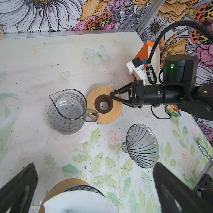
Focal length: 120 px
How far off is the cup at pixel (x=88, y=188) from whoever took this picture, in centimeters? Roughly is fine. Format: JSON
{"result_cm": 15}
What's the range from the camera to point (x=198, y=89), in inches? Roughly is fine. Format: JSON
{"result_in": 13}
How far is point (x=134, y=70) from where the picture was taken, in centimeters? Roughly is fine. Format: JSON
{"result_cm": 39}
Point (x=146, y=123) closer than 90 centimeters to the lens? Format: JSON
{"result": true}
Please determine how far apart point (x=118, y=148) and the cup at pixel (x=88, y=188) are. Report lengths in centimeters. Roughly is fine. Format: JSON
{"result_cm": 26}
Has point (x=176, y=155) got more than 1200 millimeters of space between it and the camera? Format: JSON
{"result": false}
